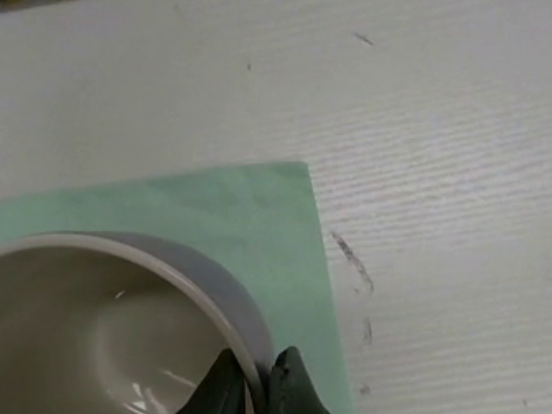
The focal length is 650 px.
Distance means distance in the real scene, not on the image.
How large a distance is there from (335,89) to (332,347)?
100 mm

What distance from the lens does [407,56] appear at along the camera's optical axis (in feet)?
0.856

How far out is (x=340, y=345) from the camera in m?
0.248

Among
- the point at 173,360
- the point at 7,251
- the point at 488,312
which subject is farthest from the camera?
the point at 488,312

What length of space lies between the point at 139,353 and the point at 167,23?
0.141 meters

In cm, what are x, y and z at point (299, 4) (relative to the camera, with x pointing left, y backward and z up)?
(-0.9, -26.5, 7.9)

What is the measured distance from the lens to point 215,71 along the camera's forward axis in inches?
10.37

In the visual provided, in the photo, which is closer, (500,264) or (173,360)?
(173,360)

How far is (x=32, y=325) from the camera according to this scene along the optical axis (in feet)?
0.538

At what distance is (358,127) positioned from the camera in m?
0.258

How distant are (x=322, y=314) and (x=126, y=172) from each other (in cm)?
9.5

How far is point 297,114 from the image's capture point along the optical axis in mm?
260

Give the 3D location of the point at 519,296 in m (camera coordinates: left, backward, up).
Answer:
(-0.095, -0.249, -0.035)

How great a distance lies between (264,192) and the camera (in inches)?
10.09

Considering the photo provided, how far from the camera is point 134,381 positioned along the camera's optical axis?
0.594 feet

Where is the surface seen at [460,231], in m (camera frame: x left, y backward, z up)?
(-0.072, -0.252, -0.010)

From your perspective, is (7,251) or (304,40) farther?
(304,40)

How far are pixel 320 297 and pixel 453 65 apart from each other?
105mm

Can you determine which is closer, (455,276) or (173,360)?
(173,360)

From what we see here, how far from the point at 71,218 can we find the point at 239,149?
71 mm

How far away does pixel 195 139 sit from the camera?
0.260 m

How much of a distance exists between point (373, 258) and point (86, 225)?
11.3 cm

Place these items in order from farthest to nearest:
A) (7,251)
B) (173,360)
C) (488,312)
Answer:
1. (488,312)
2. (173,360)
3. (7,251)
